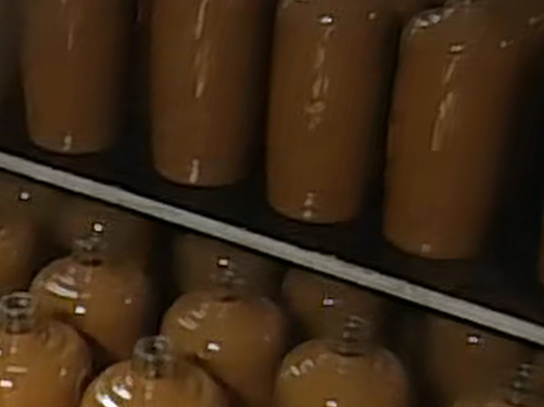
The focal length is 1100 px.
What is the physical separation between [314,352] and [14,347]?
0.179m

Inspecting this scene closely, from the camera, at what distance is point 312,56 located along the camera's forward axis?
77.9cm

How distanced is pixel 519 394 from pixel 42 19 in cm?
47.9

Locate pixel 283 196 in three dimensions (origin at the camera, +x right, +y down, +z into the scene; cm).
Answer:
(0.9, -0.6, 81.7)

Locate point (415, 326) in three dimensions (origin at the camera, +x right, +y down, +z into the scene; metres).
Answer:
(0.107, 0.092, 0.816)

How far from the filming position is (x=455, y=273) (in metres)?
0.771

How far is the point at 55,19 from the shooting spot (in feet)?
2.846

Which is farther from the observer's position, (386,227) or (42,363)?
(386,227)

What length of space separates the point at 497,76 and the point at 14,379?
0.386 m

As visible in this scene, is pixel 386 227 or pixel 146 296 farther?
pixel 146 296

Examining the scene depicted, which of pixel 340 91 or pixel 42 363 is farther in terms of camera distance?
pixel 340 91

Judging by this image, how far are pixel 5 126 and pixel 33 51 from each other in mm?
126

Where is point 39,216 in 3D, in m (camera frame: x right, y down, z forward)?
(-0.189, 0.011, 0.906)

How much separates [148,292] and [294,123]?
0.679 ft

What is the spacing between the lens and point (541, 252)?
741mm

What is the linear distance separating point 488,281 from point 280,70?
0.693ft

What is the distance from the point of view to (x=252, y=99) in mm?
836

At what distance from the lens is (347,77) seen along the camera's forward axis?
773 mm

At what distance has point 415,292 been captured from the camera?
725 millimetres

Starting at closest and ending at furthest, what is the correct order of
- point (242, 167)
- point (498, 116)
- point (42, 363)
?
point (42, 363) < point (498, 116) < point (242, 167)

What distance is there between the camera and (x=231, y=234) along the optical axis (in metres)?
0.813

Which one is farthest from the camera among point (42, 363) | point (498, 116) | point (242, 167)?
point (242, 167)

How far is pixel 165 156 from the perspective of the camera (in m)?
0.867
